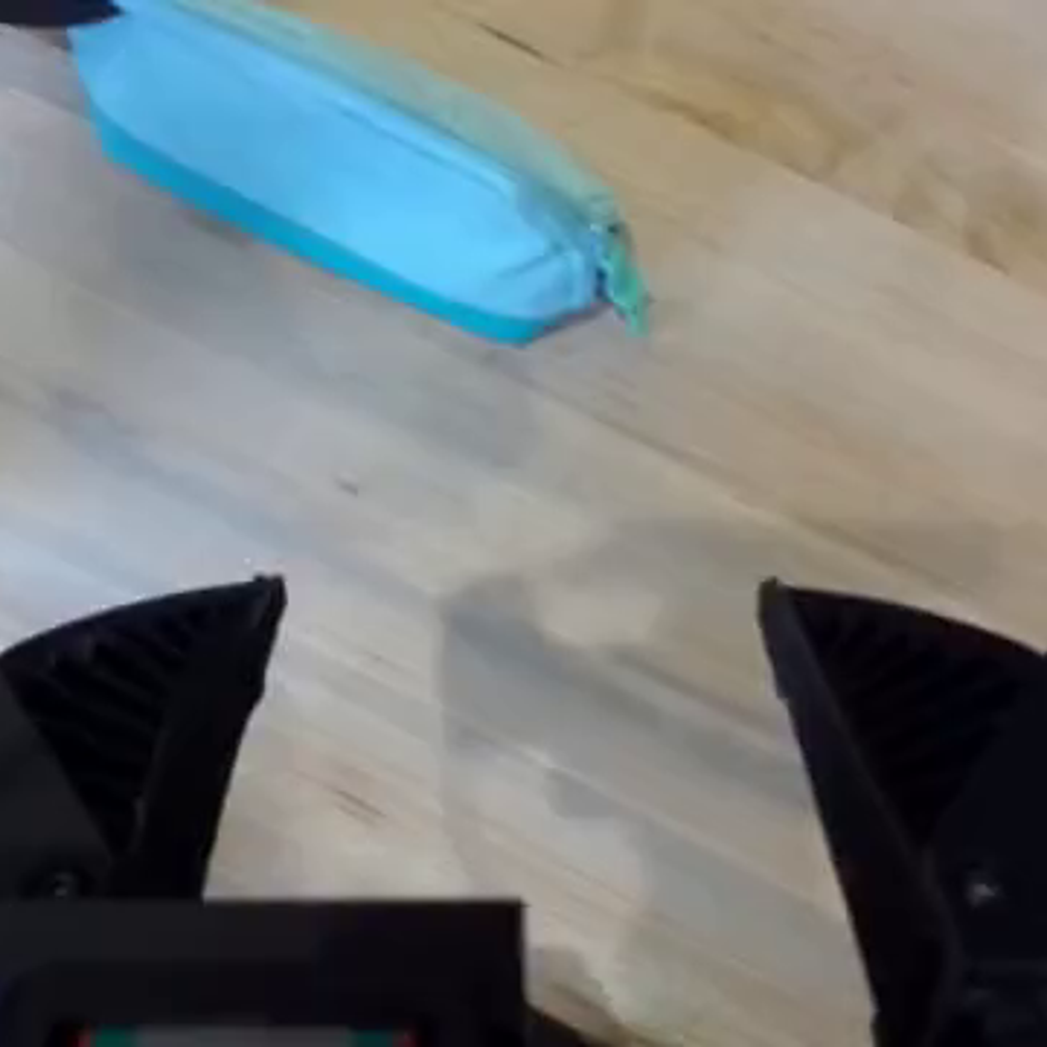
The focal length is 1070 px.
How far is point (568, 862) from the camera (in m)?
0.468
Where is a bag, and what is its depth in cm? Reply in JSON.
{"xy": [295, 129], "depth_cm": 39.8}
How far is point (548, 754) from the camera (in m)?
0.470
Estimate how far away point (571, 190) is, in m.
0.408
